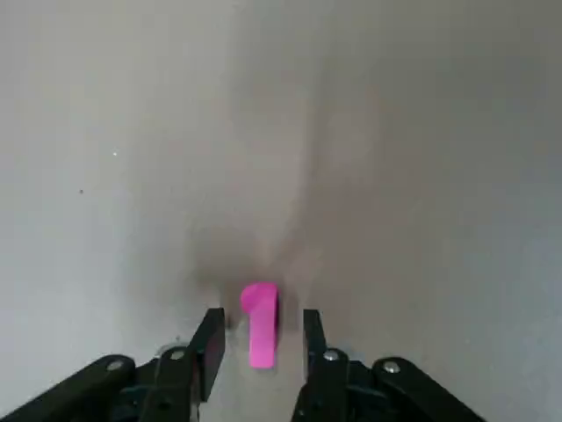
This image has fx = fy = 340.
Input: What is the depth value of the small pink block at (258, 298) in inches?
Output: Maybe 6.0in.
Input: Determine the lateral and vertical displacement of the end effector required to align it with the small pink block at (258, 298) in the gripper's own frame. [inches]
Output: 0.1in left and 0.5in up, then it's aligned.
